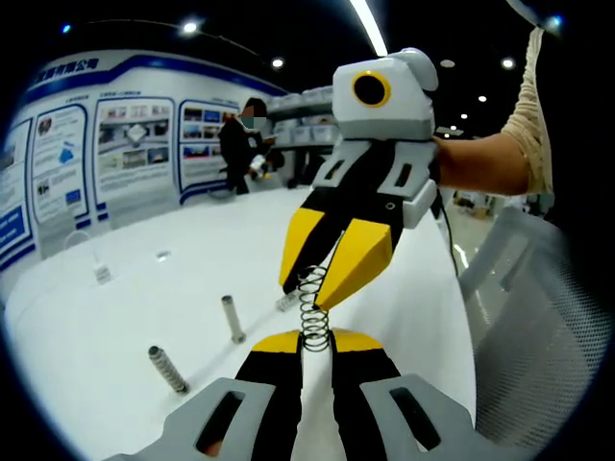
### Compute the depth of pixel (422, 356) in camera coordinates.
It's roughly 16.1 cm from the lens.

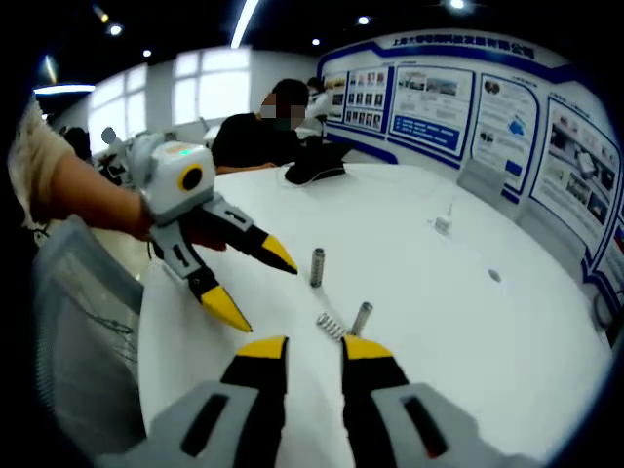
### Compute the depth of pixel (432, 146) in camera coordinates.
It's roughly 189.9 cm from the lens.

